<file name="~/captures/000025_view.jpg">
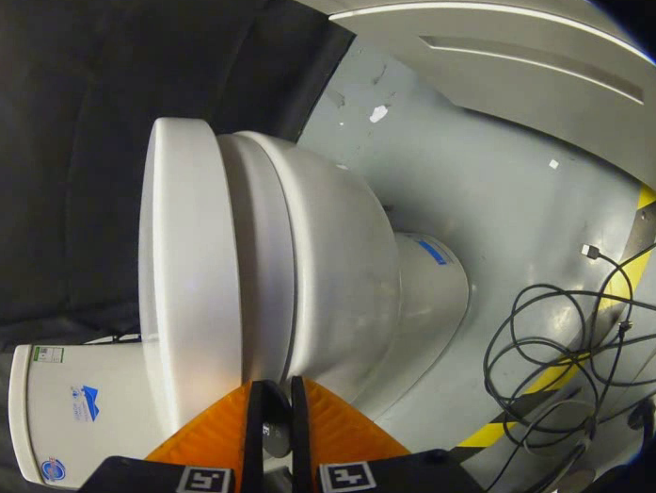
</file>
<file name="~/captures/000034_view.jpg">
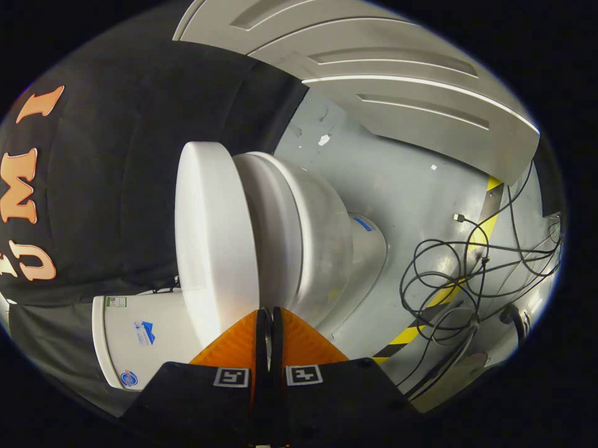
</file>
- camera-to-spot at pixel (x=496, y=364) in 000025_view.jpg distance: 0.257 m
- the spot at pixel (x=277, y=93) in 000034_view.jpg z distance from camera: 0.686 m
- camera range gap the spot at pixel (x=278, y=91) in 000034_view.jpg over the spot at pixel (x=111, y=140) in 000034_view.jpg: 0.228 m
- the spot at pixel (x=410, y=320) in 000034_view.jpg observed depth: 0.283 m
